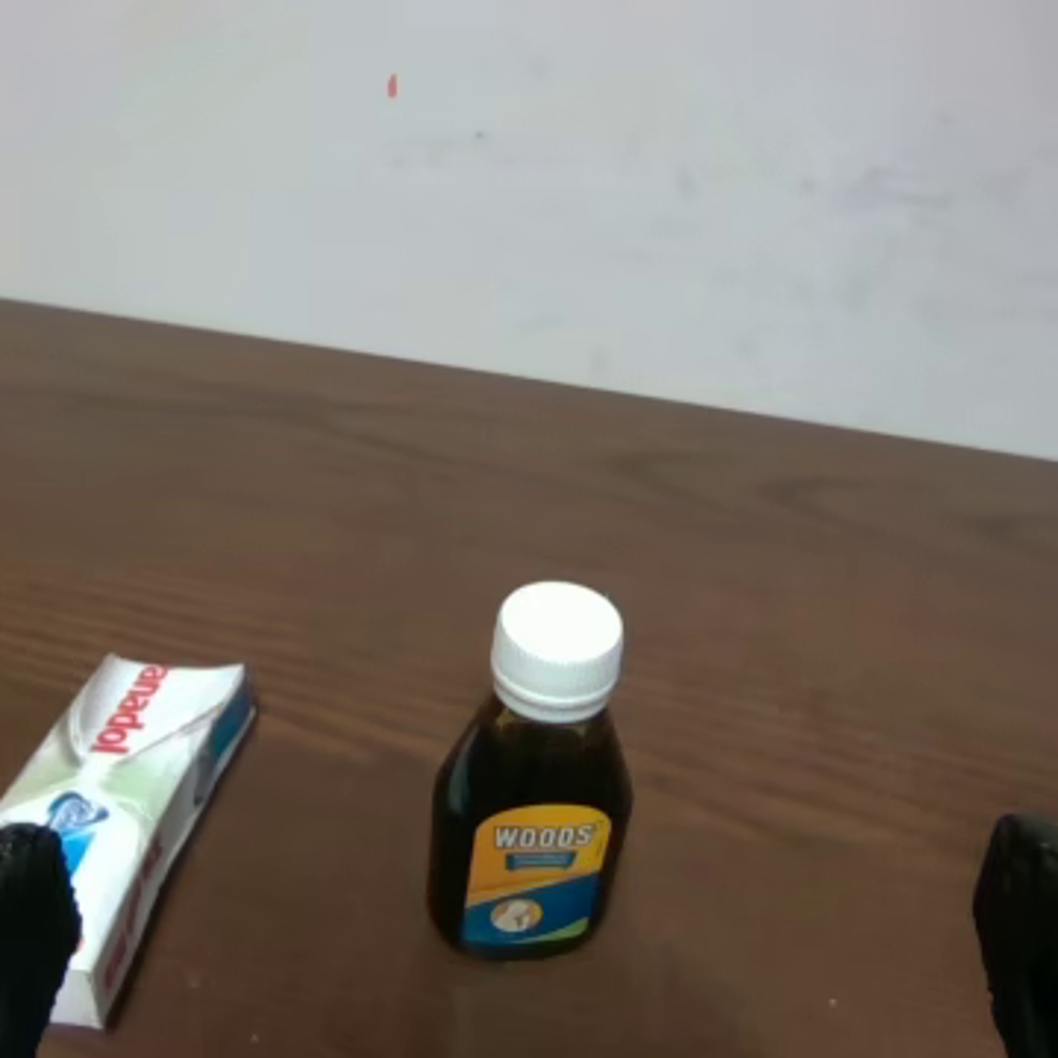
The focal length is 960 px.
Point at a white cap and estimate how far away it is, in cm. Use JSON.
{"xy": [559, 618], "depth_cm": 22.1}
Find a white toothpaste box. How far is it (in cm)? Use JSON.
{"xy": [116, 783], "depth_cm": 26.9}
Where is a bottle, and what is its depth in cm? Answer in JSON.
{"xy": [533, 794], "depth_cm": 23.1}
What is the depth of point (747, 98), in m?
0.511
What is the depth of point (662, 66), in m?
0.510
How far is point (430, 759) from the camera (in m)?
0.331
